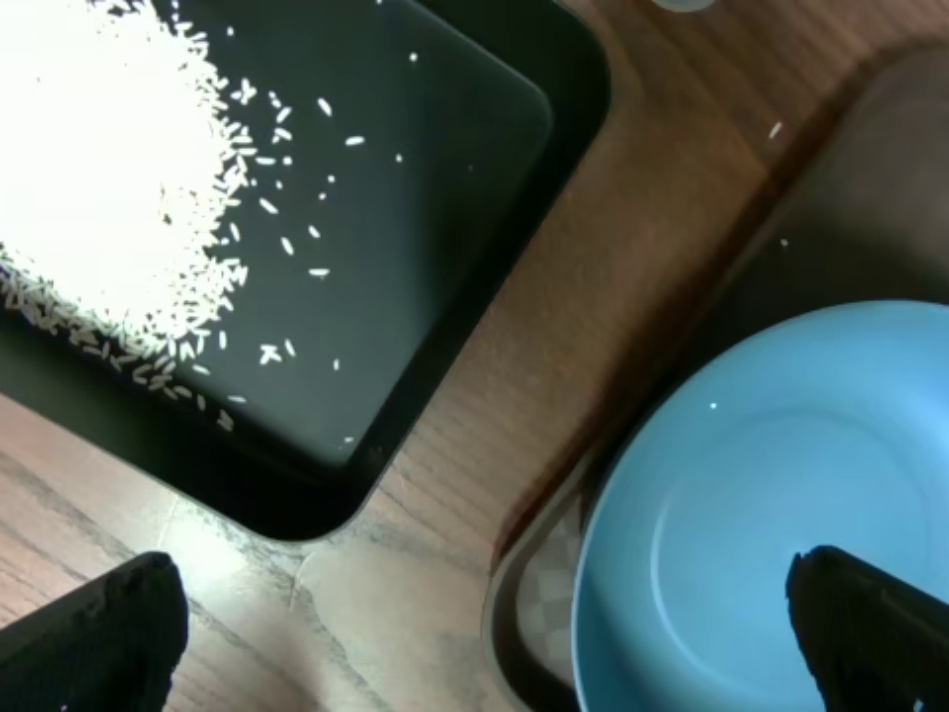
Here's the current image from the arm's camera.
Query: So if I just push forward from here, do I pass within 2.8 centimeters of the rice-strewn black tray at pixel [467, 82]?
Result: No
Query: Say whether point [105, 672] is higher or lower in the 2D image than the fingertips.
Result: Lower
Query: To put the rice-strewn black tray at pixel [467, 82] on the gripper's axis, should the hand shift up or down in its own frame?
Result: Up
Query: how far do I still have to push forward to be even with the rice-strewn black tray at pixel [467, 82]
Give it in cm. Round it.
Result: 18 centimeters
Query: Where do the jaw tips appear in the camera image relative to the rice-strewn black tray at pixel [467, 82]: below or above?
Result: Below
